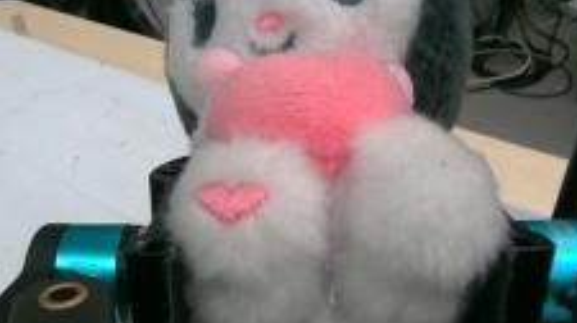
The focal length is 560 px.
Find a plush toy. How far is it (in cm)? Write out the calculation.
Position in the image: (339, 221)
Endpoints: (190, 160), (464, 146)
Size in the image = √((464 - 190)² + (160 - 146)²) = 274 px
True size ≈ 4.2 cm
Distance = focal length × true size / size in the image = 560 × 4.2 / 274 = 8.6 cm
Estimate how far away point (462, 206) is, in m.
0.08
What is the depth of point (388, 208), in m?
0.08
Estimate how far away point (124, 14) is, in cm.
141.0
